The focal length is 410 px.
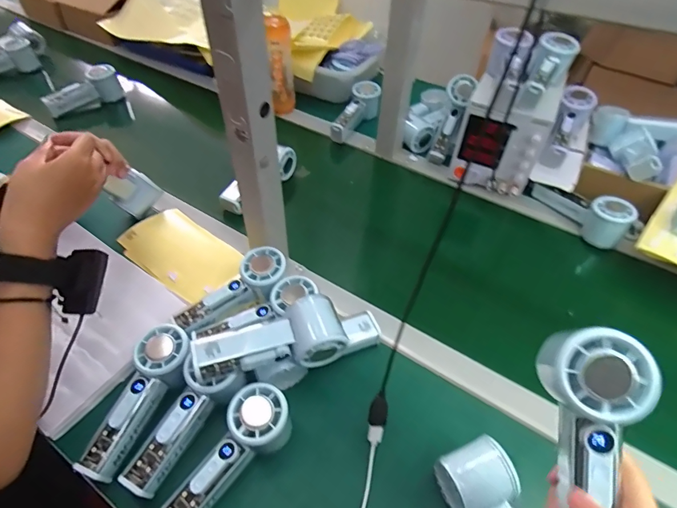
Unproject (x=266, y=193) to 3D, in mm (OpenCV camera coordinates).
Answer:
(-85, -71, 481)

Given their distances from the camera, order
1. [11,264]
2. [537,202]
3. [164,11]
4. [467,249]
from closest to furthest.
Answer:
[11,264]
[537,202]
[467,249]
[164,11]

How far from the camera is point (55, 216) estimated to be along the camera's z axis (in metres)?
0.42

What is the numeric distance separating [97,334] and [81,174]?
0.20 metres

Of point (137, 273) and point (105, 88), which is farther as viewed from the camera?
point (105, 88)

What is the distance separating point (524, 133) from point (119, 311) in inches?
24.59

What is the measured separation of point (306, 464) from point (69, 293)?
306mm

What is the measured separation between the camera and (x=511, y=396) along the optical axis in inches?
21.49

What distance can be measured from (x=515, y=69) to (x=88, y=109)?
88.8cm

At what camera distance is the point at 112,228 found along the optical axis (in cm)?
64.2

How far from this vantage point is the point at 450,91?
736 mm

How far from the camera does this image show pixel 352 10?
1.01 m

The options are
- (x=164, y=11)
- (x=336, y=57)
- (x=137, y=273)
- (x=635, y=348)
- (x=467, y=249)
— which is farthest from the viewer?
(x=164, y=11)

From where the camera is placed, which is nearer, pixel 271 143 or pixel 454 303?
pixel 271 143

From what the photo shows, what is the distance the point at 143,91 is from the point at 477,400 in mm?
981

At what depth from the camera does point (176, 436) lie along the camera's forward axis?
39.6 centimetres

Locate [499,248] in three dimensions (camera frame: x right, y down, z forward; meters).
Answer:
(0.304, -0.011, 0.764)

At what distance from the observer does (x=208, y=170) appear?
1.33 m

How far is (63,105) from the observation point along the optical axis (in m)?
0.87

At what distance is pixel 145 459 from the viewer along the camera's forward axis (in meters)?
0.39

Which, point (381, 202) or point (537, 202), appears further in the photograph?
point (381, 202)

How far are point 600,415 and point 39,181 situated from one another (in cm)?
49.6

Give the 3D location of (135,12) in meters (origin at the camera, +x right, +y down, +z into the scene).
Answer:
(-0.541, -0.643, 1.082)
